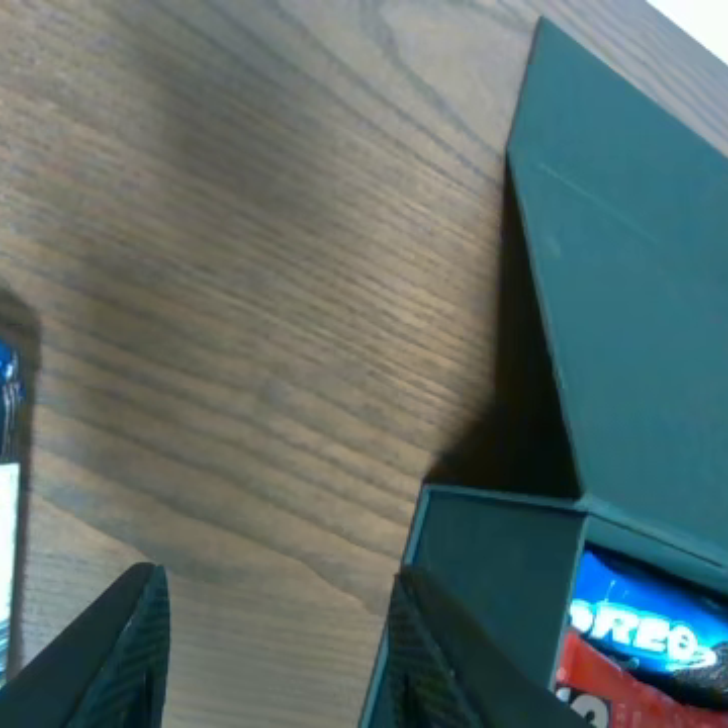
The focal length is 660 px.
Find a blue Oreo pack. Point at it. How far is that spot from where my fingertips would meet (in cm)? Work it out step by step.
Where the fingertips would meet: at (266, 598), depth ~ 9.5 cm
Blue Oreo pack: at (710, 650), depth ~ 27.7 cm
Ahead = object depth - fingertip depth = 27.7 - 9.5 = 18.2 cm
Right of the fingertips ~ 18.8 cm
Down from the fingertips ~ 8.8 cm
Distance = sqrt(ahead**2 + right**2 + down**2) = sqrt(18.2**2 + 18.8**2 + 8.8**2) = 27.6 cm
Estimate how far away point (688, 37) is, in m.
0.381
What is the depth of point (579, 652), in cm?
25.1
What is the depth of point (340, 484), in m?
0.263
